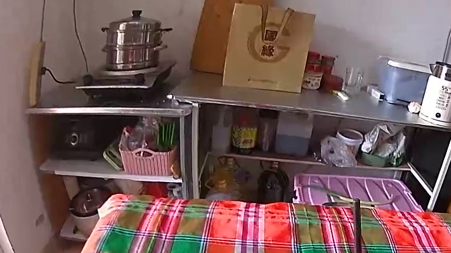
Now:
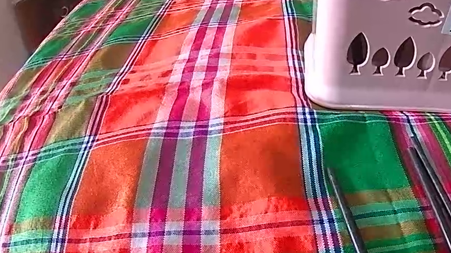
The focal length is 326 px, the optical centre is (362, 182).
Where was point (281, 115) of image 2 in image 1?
out of view
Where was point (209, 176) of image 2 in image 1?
out of view
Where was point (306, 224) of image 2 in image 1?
out of view
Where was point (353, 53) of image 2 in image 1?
out of view
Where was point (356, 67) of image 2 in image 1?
out of view
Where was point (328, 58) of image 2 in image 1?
out of view
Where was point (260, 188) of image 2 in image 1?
out of view
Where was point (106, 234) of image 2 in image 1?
out of view
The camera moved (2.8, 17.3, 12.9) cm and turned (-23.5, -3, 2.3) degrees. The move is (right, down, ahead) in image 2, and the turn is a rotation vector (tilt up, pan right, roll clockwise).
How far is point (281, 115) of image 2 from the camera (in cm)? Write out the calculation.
Match in image 1: out of view, so can't triangulate
Depth ≈ 17.5 cm
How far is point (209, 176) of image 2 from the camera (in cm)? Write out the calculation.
Match in image 1: out of view, so can't triangulate
Depth ≈ 14.4 cm
